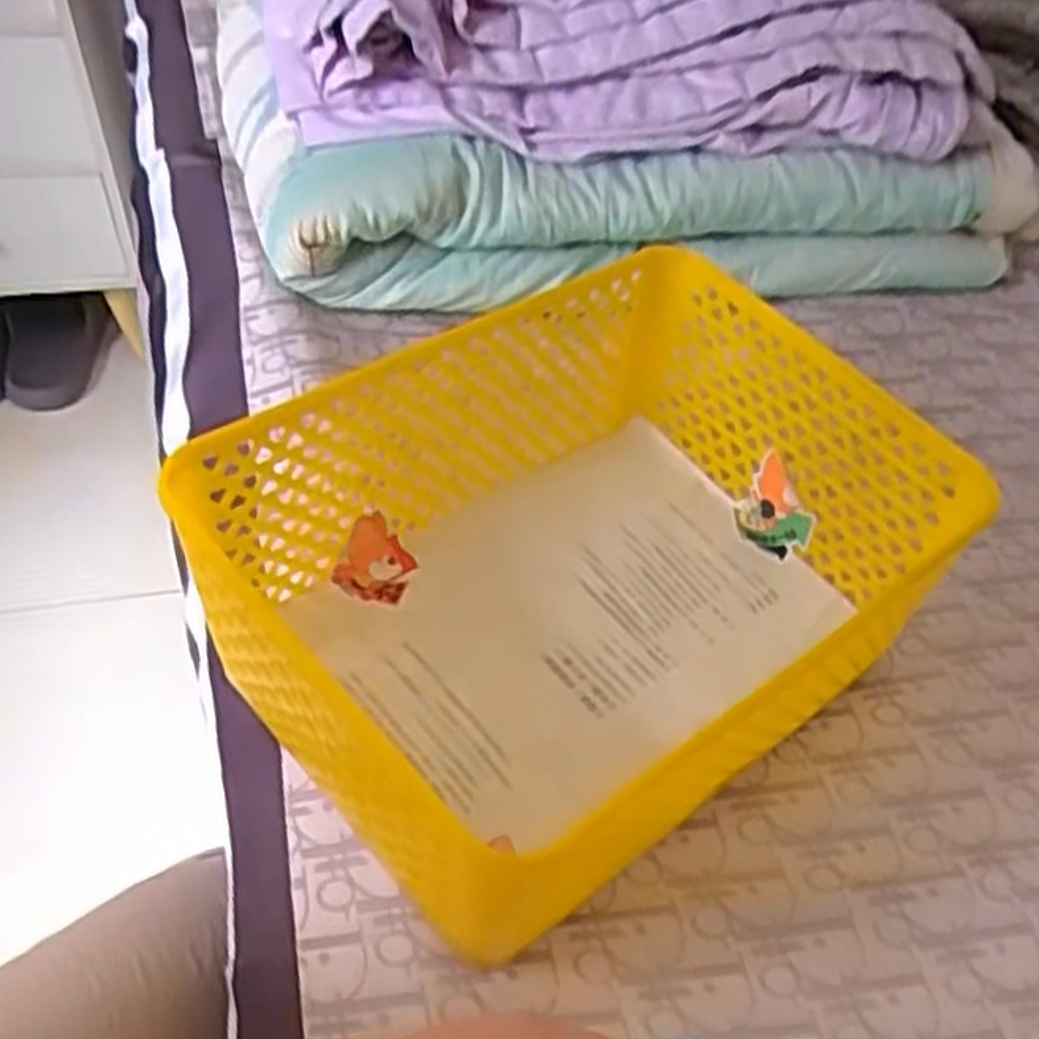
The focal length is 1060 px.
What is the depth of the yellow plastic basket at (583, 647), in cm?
45.3
